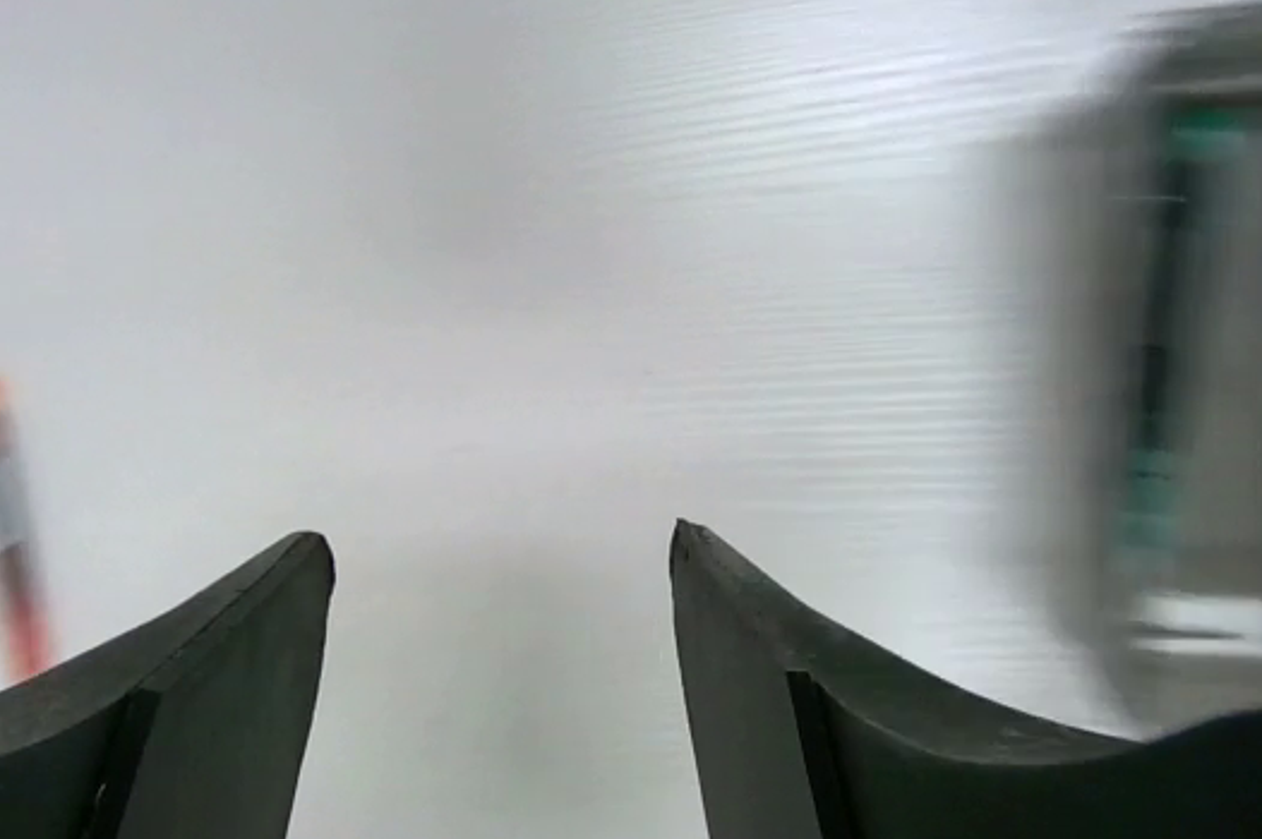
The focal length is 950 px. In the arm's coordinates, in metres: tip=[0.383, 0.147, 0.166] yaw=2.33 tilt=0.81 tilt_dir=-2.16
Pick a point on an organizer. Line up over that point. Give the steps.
Organizer: pixel (1176, 372)
Spot straight below the gripper: (620, 448)
Error right in the picture ≈ 0.148 m
Error up in the picture ≈ 0.022 m
Picture right, in the arm's axes = (cos(yaw), sin(yaw)) = (cos(2.33), sin(2.33)) = (-0.688, 0.725)
Picture up, in the arm's axes = (-sin(yaw), cos(yaw)) = (-0.725, -0.688)
Move = error right × picture right + error up × picture up = 0.148 × (-0.688, 0.725) + 0.022 × (-0.725, -0.688) = (-0.118, 0.092) m
New position = tip + move = (0.383, 0.147) + (-0.118, 0.092) = (0.265, 0.239) m
Distance to move = √((-0.118)² + 0.092²) = 0.150 m
Lined up before moving (within 0.02 m)? 0.150 ≥ 0.02, so no
